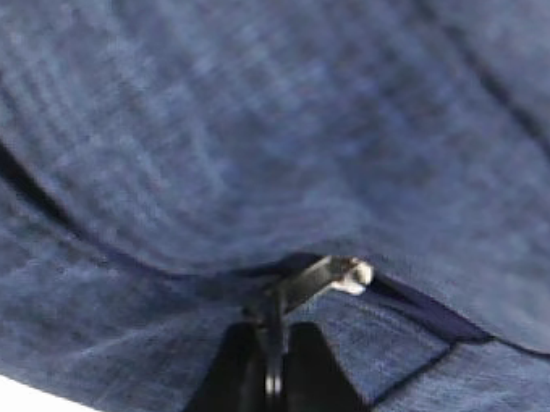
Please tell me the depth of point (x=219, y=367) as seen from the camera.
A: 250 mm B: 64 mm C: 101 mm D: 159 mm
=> C
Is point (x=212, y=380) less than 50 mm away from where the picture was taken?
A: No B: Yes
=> A
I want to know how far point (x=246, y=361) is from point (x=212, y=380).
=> 6 mm
